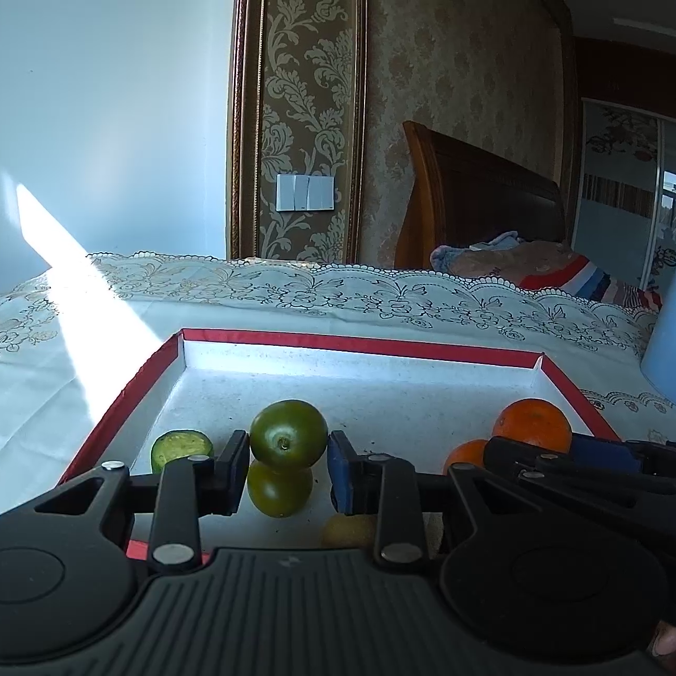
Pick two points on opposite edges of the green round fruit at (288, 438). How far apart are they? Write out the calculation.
Actual span: about 2.7 cm
Opposite edges: (288, 400), (288, 469)
Apparent span = 469 - 400 = 69 px
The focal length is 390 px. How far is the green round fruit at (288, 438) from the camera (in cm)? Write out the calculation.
Distance from the camera = focal length * actual span / apparent span = 390 * 2.7 / 69 = 15.3 cm
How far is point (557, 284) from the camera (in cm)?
114.8
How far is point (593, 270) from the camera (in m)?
1.48
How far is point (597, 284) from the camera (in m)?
1.41
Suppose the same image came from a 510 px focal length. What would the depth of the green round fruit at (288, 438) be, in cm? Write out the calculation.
Distance from the camera = focal length * actual span / apparent span = 510 * 2.7 / 69 = 20.0 cm
